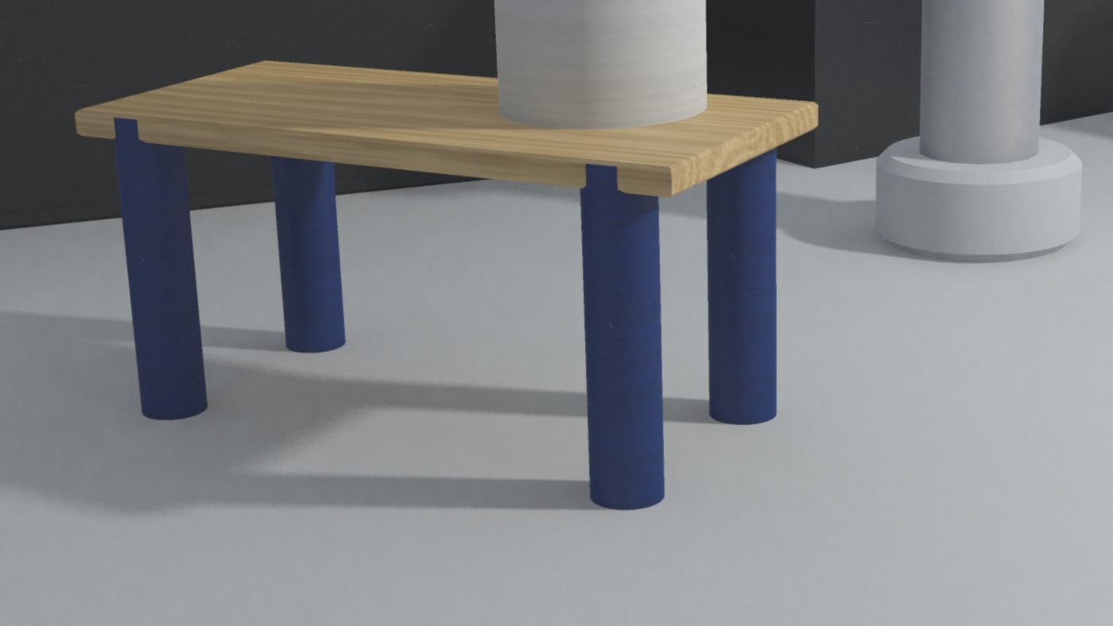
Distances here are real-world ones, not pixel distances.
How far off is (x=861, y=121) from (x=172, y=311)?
16.26 inches

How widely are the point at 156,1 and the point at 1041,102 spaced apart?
43.2 centimetres

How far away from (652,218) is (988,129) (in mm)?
276

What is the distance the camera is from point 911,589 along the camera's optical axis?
1.585ft

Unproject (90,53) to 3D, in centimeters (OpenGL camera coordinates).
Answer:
(-19.4, 10.8, -83.0)

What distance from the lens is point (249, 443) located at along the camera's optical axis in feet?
1.951

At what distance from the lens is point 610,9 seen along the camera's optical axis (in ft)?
1.765

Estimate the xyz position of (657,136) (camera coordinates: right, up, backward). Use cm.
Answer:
(2.7, 4.8, -53.6)

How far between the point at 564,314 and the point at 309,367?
98 mm

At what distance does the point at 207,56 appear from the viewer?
0.846 metres

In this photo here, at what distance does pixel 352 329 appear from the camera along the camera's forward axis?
700mm

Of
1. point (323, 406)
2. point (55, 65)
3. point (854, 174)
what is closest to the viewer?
point (323, 406)

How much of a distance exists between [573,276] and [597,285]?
235mm

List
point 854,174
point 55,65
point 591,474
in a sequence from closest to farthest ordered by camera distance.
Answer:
point 591,474 < point 55,65 < point 854,174

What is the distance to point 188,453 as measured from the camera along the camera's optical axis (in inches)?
23.18

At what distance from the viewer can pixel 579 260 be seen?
0.776 metres

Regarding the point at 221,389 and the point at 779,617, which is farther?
the point at 221,389

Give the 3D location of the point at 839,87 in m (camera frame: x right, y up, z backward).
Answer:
(0.129, 0.102, -0.907)

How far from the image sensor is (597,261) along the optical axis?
1.699 feet

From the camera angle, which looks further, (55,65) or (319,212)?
(55,65)

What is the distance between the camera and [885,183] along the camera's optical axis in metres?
0.770

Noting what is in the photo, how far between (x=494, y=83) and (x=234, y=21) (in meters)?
0.258

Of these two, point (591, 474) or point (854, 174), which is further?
point (854, 174)
